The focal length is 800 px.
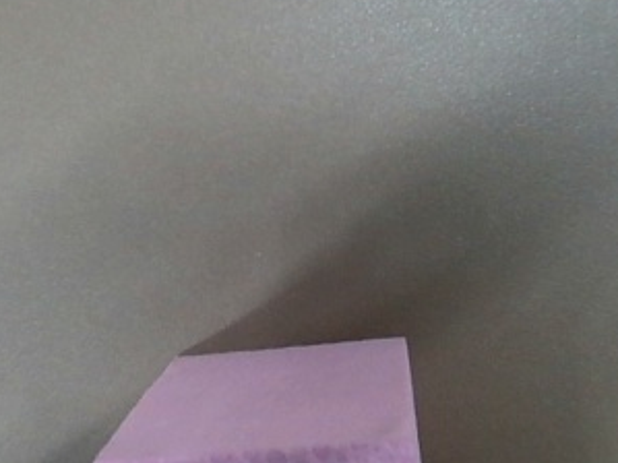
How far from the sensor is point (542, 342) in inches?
7.63

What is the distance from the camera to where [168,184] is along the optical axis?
19.7 cm

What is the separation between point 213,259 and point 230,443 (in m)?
0.06

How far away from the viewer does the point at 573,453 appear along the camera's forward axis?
0.20m

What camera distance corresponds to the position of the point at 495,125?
18.6 centimetres

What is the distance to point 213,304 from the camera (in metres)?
0.20

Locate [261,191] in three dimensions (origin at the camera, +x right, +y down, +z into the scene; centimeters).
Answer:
(-1.2, -1.0, 19.5)

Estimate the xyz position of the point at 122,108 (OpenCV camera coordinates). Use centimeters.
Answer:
(-4.6, -3.0, 19.5)

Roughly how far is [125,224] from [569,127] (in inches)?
4.30

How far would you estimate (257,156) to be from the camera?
0.19m

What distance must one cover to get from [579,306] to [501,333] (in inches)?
0.76

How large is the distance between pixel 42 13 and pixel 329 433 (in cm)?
12.3

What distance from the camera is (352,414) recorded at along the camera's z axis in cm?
15.2

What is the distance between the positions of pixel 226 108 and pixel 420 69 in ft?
0.15

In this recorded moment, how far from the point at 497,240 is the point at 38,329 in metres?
0.12

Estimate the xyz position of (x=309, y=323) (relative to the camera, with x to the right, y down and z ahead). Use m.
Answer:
(0.000, 0.023, 0.199)

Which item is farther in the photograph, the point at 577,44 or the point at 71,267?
the point at 71,267

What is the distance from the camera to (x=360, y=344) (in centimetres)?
19.6

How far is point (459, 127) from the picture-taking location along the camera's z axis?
18.7 cm
